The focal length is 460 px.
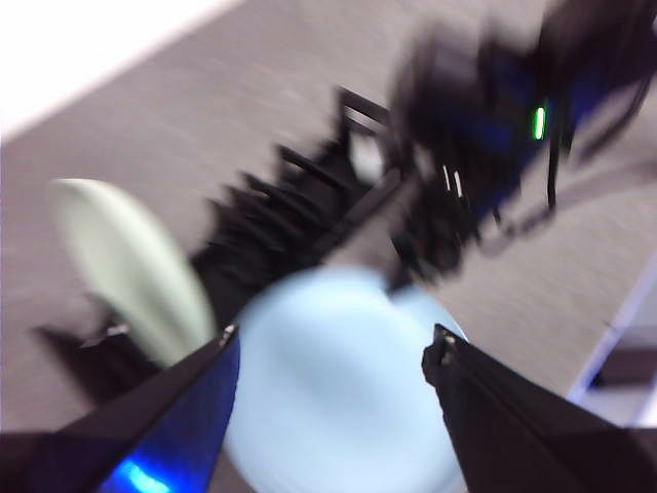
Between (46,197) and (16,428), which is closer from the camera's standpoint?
(16,428)

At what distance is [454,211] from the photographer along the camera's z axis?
0.340m

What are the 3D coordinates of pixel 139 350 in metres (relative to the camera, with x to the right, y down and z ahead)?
(-0.187, 0.098, 0.444)

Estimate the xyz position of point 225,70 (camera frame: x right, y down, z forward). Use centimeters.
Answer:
(-16.6, -26.5, 70.2)

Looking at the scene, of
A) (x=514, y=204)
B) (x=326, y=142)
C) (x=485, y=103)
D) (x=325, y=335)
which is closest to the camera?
(x=485, y=103)

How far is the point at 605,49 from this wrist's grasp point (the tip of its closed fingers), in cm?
22.1

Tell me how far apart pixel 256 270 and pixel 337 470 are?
208 millimetres

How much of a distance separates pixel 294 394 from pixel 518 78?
282 mm

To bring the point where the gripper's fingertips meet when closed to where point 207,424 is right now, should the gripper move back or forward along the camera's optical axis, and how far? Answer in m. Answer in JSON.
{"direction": "back", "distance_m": 0.028}

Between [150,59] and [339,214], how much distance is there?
1.507 ft

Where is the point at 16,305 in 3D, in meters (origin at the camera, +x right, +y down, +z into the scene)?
(-0.347, 0.063, 0.508)

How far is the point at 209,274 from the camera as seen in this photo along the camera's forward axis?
49.5cm

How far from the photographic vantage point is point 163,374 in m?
0.101

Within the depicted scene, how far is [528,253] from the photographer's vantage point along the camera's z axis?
19.03 inches

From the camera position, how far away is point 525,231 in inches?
19.63

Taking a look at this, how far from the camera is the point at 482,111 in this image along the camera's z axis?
27.6cm

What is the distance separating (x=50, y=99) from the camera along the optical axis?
2.215 feet

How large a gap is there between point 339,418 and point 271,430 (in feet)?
0.177

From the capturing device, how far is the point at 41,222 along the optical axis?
1.864 feet

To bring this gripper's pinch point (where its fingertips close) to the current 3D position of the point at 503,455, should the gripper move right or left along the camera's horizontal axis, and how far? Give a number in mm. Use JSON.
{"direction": "right", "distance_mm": 32}

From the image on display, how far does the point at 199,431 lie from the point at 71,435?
0.123ft

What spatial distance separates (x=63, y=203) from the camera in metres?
0.387

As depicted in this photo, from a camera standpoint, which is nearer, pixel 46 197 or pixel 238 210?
pixel 238 210

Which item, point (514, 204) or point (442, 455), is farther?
point (514, 204)

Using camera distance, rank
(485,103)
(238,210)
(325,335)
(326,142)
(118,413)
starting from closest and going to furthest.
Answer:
(118,413)
(485,103)
(325,335)
(238,210)
(326,142)

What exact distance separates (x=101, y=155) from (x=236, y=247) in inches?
10.72

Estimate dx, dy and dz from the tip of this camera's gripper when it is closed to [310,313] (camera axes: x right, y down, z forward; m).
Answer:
(-0.024, 0.035, 0.300)
